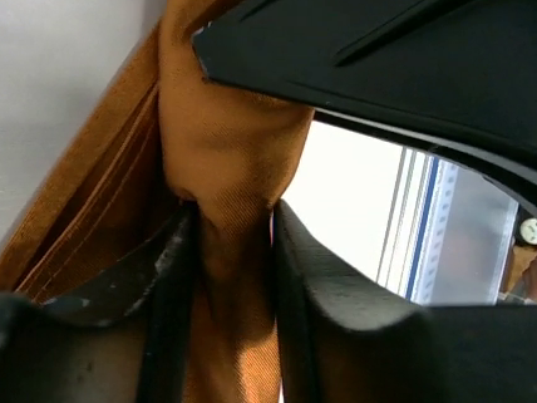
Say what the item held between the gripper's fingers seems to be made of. Woven fabric
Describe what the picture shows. A close-up of dark gripper fingers pinching a bunched piece of orange-brown fabric, with another black object at the upper right and a bright white area behind.
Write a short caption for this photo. Gripper pinching orange-brown fabric
Compute the distance from the fingertips to the point located at x=227, y=134. 3.4 cm
